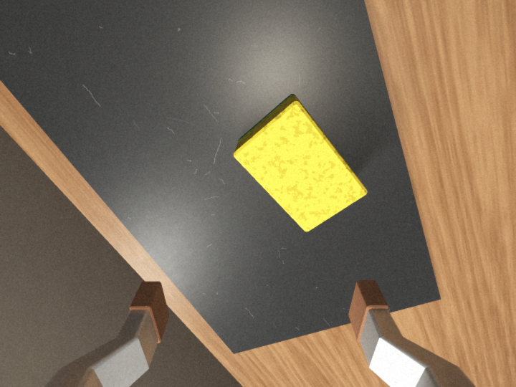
- Can you confirm the jaws are lined up with point (322,94) to within 5 centimetres?
= no
- sideways offset the sponge at (299,165) vs gripper
Give it in centimetres.
= 3.1 to the right
- Does point (502,191) sit on the left-hand side of the gripper in this picture?
= no
- Does the TCP fall short of the sponge at (299,165) after 5.6 centimetres along its heading?
= yes
- Is point (126,230) within a radius of 9.1 centimetres around the gripper fingertips?
= no
- With 6 centimetres more along my pointing direction, would I still be short of point (322,94)?
= yes
